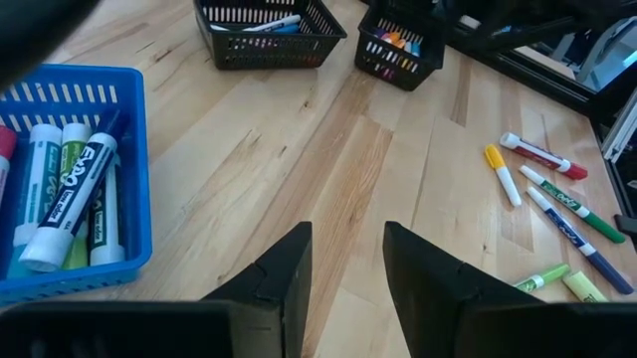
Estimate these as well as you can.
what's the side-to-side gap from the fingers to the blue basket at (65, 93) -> Something like 191mm left.
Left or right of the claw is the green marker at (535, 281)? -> Looks like right.
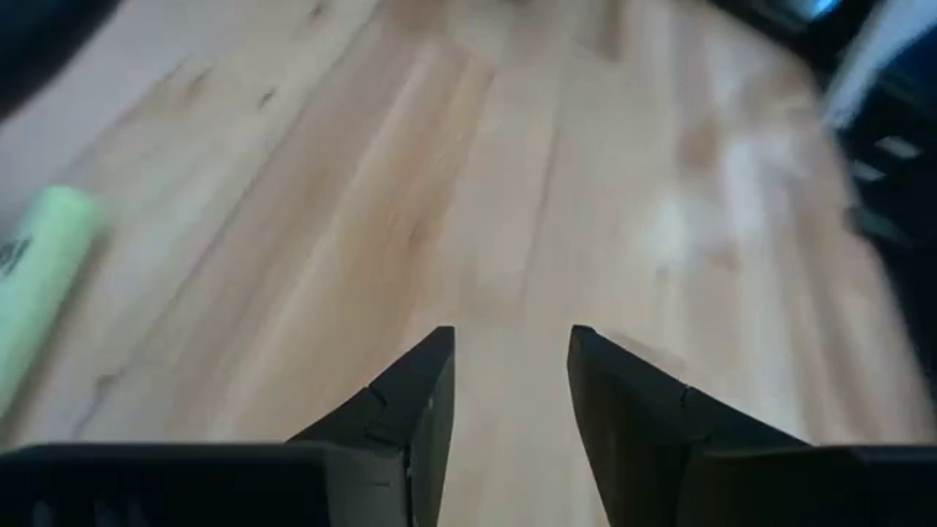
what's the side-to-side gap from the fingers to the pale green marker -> Something like 144mm left.
